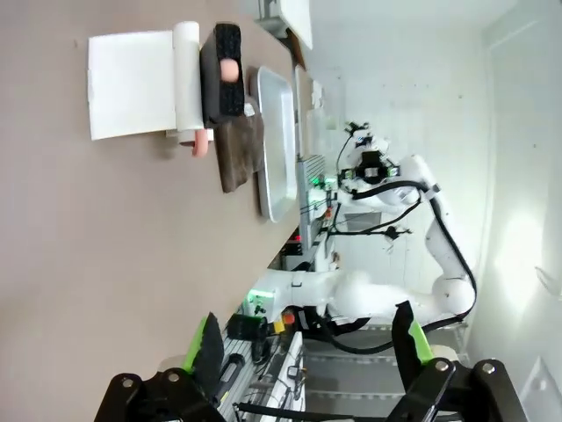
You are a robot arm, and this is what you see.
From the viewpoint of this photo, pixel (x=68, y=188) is 0.236 m away.
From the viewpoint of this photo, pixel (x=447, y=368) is 0.084 m away.
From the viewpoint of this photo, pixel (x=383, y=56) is 3.244 m away.
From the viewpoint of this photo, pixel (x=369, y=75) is 3.355 m away.
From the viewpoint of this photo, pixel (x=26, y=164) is 0.191 m away.
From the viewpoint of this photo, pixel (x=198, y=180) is 0.461 m away.
